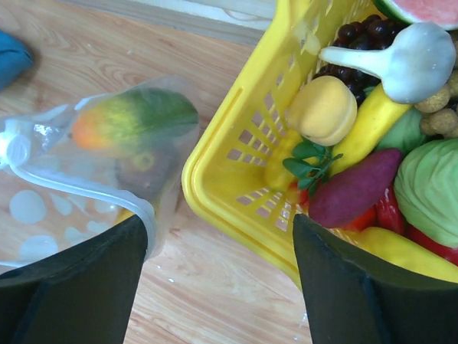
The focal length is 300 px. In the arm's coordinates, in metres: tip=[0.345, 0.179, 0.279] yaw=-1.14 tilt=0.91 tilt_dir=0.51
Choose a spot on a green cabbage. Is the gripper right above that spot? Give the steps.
Green cabbage: pixel (437, 185)
Spot straight below the gripper: (226, 217)
Gap right in the picture ≈ 0.164 m
Gap up in the picture ≈ 0.020 m
Picture right, in the arm's axes = (cos(yaw), sin(yaw)) = (cos(-1.14), sin(-1.14)) = (0.418, -0.909)
Picture up, in the arm's axes = (-sin(yaw), cos(yaw)) = (0.909, 0.418)
Move = gap right · picture right + gap up · picture up = 0.164 · (0.418, -0.909) + 0.020 · (0.909, 0.418) = (0.087, -0.141) m
Target = tip + move = (0.345, 0.179) + (0.087, -0.141) = (0.432, 0.038) m
Distance to move = √(0.087² + (-0.141)²) = 0.166 m
Lined up (within 0.02 m)? 0.166 ≥ 0.02, so no
